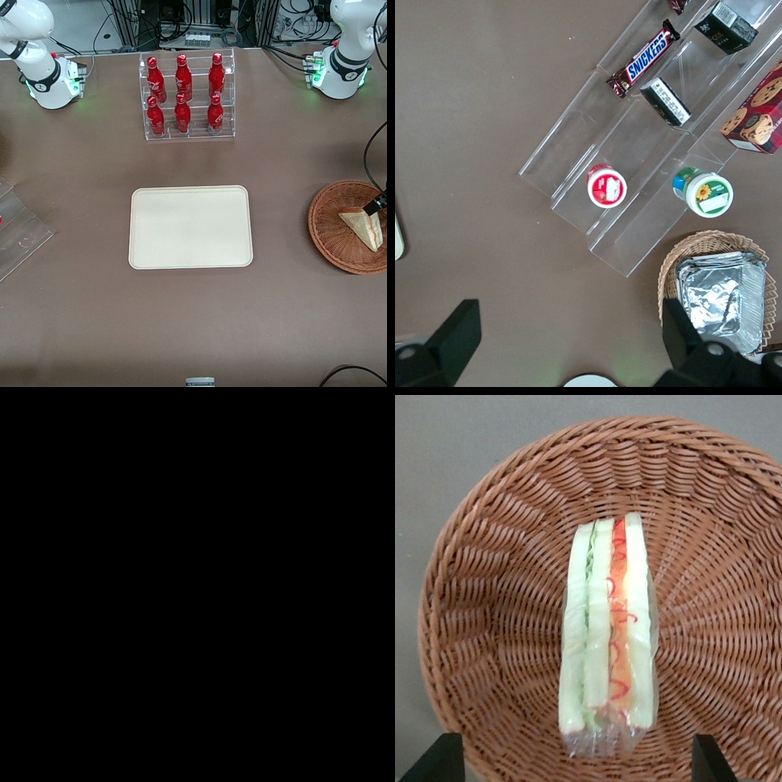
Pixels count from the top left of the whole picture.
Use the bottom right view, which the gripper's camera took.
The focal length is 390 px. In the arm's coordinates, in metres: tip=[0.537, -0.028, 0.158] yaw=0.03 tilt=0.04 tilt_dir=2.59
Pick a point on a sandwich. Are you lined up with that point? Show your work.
Sandwich: pixel (607, 634)
Where the gripper would land: (586, 714)
Gap right in the image ≈ 0.010 m
Gap up in the image ≈ 0.035 m
Image right, in the arm's axes = (cos(yaw), sin(yaw)) = (cos(0.03), sin(0.03)) = (1.000, 0.030)
Image up, in the arm's axes = (-sin(yaw), cos(yaw)) = (-0.030, 1.000)
Move = gap right × image right + gap up × image up = 0.010 × (1.000, 0.030) + 0.035 × (-0.030, 1.000) = (0.009, 0.035) m
New position = tip + move = (0.537, -0.028) + (0.009, 0.035) = (0.546, 0.007) m
Distance to move = √(0.009² + 0.035²) = 0.036 m
Lined up (within 0.02 m)? 0.036 ≥ 0.02, so no
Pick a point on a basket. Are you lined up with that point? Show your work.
Basket: pixel (487, 570)
Where the gripper would land: (586, 714)
Gap right in the image ≈ -0.081 m
Gap up in the image ≈ 0.068 m
Image right, in the arm's axes = (cos(yaw), sin(yaw)) = (cos(0.03), sin(0.03)) = (1.000, 0.030)
Image up, in the arm's axes = (-sin(yaw), cos(yaw)) = (-0.030, 1.000)
Move = gap right × image right + gap up × image up = -0.081 × (1.000, 0.030) + 0.068 × (-0.030, 1.000) = (-0.083, 0.066) m
New position = tip + move = (0.537, -0.028) + (-0.083, 0.066) = (0.454, 0.038) m
Distance to move = √((-0.083)² + 0.066²) = 0.106 m
Lined up (within 0.02 m)? 0.106 ≥ 0.02, so no
